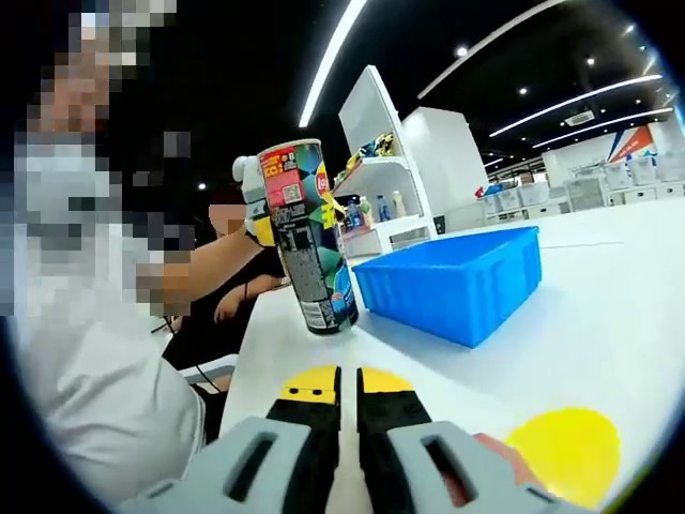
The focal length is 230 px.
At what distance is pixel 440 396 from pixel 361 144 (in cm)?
183.9

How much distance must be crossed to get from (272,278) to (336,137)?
350.1 cm

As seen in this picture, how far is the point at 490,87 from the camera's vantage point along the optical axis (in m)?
2.44

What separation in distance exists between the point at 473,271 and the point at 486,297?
0.103 feet

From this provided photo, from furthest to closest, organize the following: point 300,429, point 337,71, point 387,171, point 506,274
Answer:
point 337,71, point 387,171, point 506,274, point 300,429

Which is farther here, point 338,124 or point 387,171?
point 338,124

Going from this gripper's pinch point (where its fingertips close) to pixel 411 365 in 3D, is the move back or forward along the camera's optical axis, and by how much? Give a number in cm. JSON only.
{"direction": "forward", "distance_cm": 4.3}

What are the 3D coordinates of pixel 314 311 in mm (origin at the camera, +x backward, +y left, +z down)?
(-238, 43, 58)

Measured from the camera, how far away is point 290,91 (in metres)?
2.22

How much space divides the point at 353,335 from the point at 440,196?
9.737 feet

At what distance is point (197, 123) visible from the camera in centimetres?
211.9

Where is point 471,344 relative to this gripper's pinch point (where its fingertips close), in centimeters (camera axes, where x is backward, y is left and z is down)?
(-3.1, -8.5, 1.6)

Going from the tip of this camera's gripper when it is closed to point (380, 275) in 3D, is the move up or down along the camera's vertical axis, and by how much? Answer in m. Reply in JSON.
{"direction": "up", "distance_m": 0.034}

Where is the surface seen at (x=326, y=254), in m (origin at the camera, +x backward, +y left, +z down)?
(-0.220, 0.026, -0.003)

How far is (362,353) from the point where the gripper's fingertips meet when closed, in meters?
0.10

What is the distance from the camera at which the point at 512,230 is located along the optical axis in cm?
23.9

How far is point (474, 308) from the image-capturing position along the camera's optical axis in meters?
0.15

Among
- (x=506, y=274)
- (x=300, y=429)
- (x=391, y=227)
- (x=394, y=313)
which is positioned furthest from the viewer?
(x=391, y=227)

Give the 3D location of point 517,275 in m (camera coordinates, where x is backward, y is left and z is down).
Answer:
(-0.178, -0.159, 0.018)

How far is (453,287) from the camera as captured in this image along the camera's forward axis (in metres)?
0.16

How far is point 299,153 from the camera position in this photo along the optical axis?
0.18 meters

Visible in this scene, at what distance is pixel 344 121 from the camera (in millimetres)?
1790

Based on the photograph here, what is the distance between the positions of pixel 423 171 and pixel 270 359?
322.4 cm

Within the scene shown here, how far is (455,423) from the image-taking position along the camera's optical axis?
0.09m

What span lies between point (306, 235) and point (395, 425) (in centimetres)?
17.7

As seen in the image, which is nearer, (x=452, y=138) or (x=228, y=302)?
(x=228, y=302)

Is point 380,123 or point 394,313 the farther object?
point 380,123
